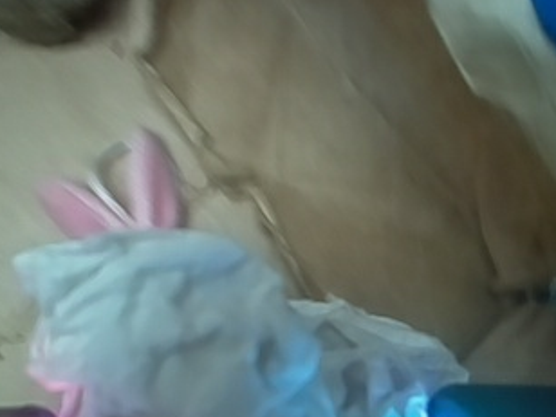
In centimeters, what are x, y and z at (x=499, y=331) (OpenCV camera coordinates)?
(6.3, 3.5, 17.2)

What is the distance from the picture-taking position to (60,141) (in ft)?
0.545

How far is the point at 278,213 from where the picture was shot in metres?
0.172

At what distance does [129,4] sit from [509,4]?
0.121 m

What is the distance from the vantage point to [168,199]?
0.522 feet

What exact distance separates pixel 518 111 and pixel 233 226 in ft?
0.309

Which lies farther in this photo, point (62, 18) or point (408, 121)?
point (408, 121)

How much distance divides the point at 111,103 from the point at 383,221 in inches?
3.44

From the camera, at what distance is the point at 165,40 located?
16.7 centimetres

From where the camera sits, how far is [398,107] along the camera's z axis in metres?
0.185

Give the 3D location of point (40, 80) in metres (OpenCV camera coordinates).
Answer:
(-0.068, -0.037, 0.168)

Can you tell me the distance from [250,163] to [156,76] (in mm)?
36

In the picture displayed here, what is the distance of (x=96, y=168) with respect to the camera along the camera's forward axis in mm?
163

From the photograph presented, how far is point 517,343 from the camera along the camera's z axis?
16.8 cm

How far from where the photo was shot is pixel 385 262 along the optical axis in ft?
0.583

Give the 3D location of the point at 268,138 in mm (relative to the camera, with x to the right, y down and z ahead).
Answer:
(-3, -21, 176)

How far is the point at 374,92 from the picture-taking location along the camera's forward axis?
186mm

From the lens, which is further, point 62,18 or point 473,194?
point 473,194

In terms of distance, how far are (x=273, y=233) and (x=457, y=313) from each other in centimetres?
6.0

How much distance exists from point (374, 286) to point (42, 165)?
0.101m

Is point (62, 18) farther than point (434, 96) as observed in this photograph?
No
